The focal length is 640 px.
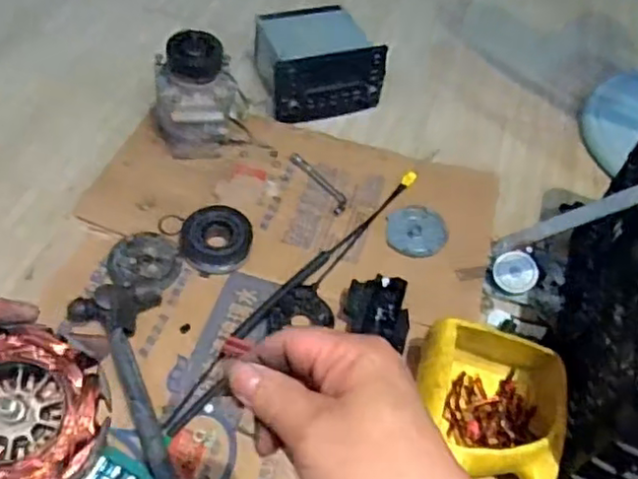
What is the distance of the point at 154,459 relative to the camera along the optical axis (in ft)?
2.485

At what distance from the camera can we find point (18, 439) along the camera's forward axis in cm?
27.5

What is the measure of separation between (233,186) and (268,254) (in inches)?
6.02

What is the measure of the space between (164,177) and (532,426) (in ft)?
2.255

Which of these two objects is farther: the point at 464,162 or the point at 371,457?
the point at 464,162

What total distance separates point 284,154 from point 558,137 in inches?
20.96

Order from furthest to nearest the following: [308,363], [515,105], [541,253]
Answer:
[515,105] > [541,253] > [308,363]

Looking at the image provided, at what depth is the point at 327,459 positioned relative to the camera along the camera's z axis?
0.264 m

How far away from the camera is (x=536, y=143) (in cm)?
121.1

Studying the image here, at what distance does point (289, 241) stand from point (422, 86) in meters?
0.463

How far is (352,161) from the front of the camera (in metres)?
1.139

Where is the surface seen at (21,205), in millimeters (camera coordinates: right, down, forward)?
(-476, -54, 1027)

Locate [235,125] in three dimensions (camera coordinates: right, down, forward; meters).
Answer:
(-0.151, -0.207, 1.170)

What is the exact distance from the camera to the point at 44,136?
1.135 metres

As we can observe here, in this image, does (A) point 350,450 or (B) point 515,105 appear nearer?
(A) point 350,450

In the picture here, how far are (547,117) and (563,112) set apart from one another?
0.264 ft

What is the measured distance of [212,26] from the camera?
4.582ft

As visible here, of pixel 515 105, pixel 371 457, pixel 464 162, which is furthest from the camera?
pixel 515 105

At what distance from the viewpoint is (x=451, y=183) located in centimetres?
110.9

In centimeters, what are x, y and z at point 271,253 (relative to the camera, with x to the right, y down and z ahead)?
(-7.4, 2.2, 99.7)

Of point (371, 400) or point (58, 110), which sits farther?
point (58, 110)

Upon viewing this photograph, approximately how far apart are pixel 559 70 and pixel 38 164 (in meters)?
1.082

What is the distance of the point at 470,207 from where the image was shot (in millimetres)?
1071
